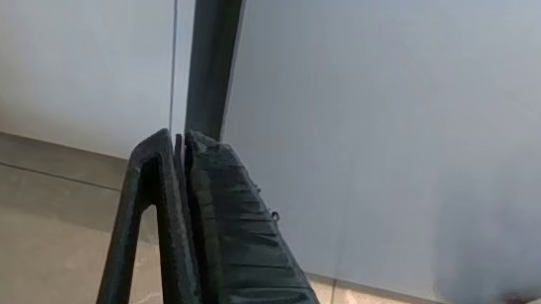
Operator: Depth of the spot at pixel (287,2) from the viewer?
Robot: It's 47.1 centimetres away.
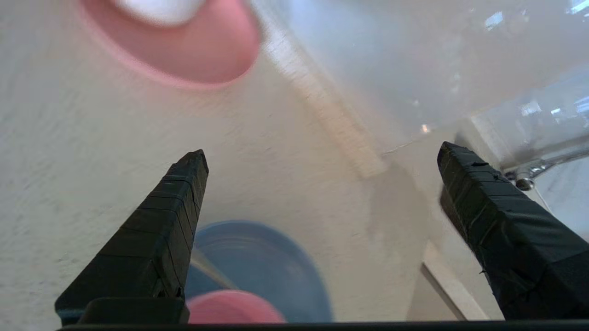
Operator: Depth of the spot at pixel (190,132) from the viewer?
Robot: It's 29.5 centimetres away.
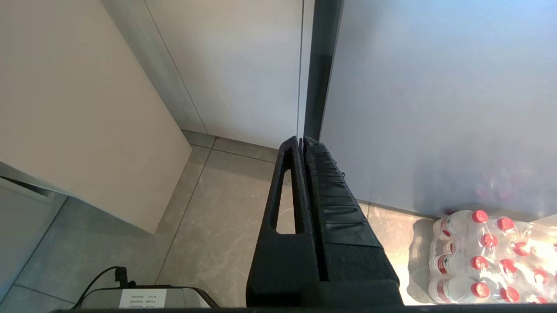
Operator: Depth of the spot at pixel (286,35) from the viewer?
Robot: It's 50.7 centimetres away.
